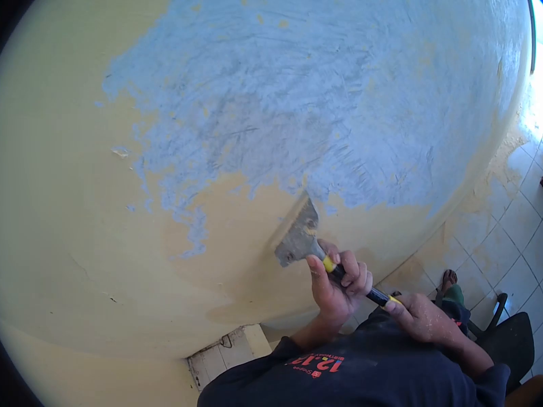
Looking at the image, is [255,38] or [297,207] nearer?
[255,38]

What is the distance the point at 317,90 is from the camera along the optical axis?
0.16m

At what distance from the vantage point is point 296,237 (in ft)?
0.87

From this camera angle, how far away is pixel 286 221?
10.53 inches

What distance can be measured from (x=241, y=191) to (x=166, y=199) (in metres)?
0.08

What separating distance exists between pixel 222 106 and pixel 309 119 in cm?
8.1

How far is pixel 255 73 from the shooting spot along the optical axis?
0.13 m

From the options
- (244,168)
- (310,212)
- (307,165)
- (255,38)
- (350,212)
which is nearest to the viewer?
(255,38)

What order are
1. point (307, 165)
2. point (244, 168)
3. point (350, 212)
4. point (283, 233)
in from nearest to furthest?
point (244, 168) < point (307, 165) < point (283, 233) < point (350, 212)

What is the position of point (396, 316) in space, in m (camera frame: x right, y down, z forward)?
(0.180, 0.170, 0.233)

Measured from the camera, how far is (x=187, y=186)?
181 millimetres

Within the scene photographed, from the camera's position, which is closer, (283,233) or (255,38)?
(255,38)

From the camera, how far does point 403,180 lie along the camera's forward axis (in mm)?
332

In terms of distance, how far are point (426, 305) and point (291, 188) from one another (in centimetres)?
27.3

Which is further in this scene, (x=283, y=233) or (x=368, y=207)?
(x=368, y=207)

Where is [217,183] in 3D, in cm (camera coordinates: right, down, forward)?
(-5.1, -1.9, 19.1)

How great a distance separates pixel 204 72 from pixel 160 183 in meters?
0.10

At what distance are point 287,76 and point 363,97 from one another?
0.297ft

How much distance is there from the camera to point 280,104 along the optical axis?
15.9cm

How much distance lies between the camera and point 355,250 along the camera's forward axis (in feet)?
1.54

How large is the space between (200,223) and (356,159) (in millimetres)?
200

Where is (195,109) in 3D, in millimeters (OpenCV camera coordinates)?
(-58, -68, 136)

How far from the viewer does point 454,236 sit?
3.181 feet
